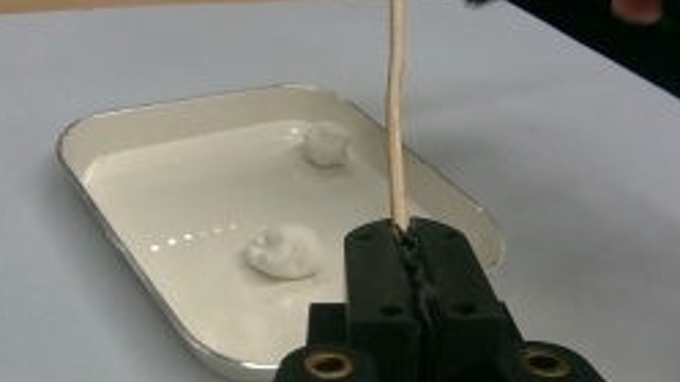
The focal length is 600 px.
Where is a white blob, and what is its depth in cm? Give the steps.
Position in the image: (285, 249)
Edges: (244, 252), (323, 252)
Apparent size = 323 − 244 = 79 px
Actual size ≈ 3.1 cm
Depth = focal length × actual size ÷ apparent size = 600 × 3.1 ÷ 79 = 23.5 cm
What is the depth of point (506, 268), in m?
0.272
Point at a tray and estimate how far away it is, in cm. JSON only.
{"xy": [192, 173], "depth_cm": 26.7}
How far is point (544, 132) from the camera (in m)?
0.385
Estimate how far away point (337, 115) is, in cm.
31.7
